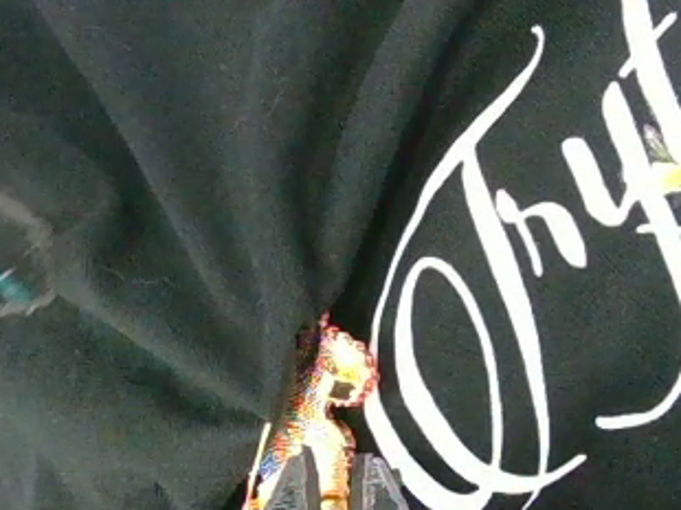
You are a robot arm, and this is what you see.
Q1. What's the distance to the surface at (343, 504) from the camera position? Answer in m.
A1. 0.144 m

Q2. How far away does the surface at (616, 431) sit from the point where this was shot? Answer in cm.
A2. 13.8 cm

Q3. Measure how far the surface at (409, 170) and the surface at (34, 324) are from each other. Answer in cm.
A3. 10.8 cm

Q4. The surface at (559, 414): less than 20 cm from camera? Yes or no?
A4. yes

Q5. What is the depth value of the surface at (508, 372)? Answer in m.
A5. 0.148 m

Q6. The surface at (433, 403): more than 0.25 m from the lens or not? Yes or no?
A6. no

